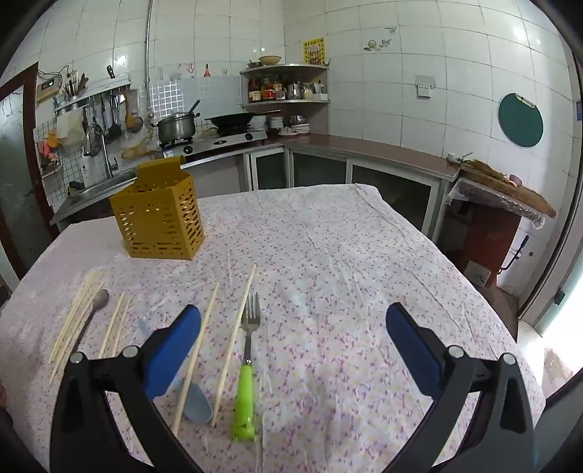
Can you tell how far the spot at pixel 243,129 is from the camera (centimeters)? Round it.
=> It's about 141 cm away.
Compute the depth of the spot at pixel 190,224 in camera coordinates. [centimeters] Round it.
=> Estimated at 36 cm.
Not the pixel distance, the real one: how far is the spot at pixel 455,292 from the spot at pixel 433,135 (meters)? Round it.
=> My estimate is 1.43 m.
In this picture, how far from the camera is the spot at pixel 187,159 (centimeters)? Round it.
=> The spot at pixel 187,159 sits about 111 cm away.
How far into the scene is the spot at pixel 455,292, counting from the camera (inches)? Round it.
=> 10 in from the camera.
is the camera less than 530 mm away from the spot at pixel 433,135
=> no
